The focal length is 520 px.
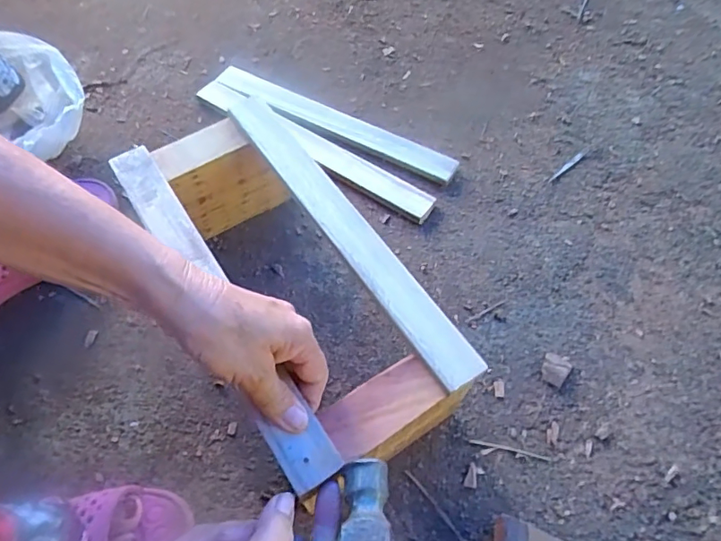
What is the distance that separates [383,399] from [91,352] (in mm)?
305

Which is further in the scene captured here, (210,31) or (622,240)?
(210,31)

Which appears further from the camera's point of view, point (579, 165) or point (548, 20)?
point (548, 20)

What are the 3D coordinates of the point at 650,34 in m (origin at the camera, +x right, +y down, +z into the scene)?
(0.407, -0.331, 0.732)

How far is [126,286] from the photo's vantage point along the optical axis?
286 millimetres

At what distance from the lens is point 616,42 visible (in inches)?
28.60

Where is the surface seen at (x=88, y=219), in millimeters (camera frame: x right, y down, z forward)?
(-145, -27, 279)

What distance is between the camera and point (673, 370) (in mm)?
490

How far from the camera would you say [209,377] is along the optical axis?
0.481 m

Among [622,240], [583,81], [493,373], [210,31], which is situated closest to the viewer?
[493,373]

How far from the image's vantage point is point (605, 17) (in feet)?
2.471

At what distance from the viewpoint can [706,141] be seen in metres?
0.632

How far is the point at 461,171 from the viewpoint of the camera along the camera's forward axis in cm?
60.4

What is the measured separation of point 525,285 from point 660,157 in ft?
0.838

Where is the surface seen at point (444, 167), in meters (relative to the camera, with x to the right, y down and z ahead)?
(0.095, -0.116, 0.590)

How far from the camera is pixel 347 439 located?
34.8 cm

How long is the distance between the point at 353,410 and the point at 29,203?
230 mm

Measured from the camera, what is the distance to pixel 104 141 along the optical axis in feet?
2.113

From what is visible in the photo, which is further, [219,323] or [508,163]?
[508,163]

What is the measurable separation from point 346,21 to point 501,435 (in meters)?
0.608

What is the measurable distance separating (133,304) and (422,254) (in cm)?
32.1

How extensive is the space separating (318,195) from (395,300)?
0.118 metres

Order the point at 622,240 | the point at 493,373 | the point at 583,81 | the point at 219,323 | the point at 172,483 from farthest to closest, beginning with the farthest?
1. the point at 583,81
2. the point at 622,240
3. the point at 493,373
4. the point at 172,483
5. the point at 219,323
